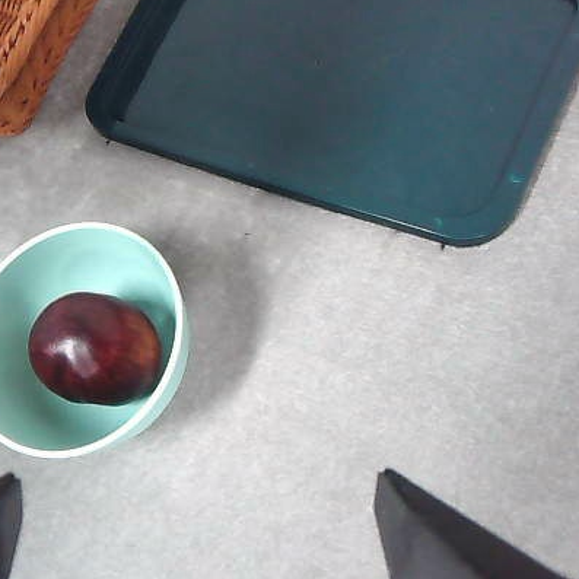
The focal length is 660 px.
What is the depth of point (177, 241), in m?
0.384
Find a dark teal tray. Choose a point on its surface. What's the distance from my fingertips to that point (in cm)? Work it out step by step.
Where the fingertips would meet: pixel (203, 493), depth: about 12.3 cm
Dark teal tray: pixel (347, 96), depth: about 37.3 cm
Forward = object depth - fingertip depth = 37.3 - 12.3 = 25.0 cm
Right of the fingertips: about 8.3 cm
Down from the fingertips: about -16.4 cm
Distance = sqrt(forward^2 + right^2 + down^2) = sqrt(25.0^2 + 8.3^2 + (-16.4)^2) = 31.0 cm
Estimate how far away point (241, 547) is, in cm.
32.1
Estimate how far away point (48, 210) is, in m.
0.420
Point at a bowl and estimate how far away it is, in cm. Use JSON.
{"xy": [5, 382], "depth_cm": 34.8}
